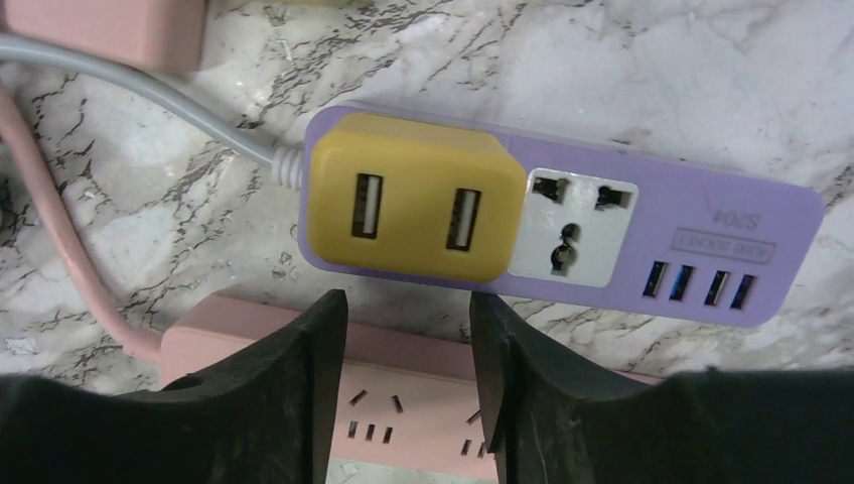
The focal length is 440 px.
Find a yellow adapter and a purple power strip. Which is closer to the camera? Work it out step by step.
Yellow adapter: at (416, 184), depth ≈ 9.1 cm
Purple power strip: at (719, 221), depth ≈ 13.3 cm
Compare the depths: 9.1 < 13.3
Closer: yellow adapter
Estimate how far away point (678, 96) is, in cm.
14.9
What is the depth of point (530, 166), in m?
0.126
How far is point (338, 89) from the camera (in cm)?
14.3
